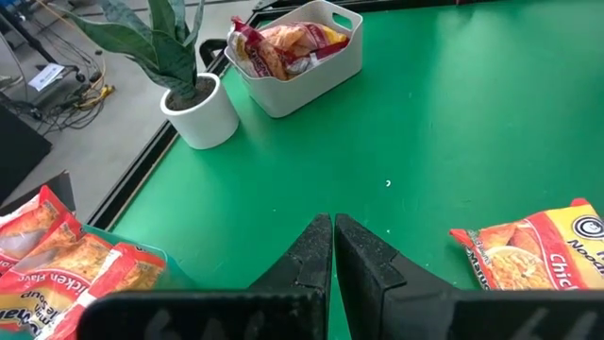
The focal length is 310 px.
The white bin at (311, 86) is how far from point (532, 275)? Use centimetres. Roughly 35.4 centimetres.
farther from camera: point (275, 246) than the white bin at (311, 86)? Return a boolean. false
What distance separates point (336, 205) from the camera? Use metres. Around 0.356 metres.
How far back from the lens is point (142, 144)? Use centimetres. Roughly 196.0 centimetres from the viewpoint.
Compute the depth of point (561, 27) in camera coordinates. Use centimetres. About 45.0 centimetres.
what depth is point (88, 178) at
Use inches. Its depth is about 74.1 inches.
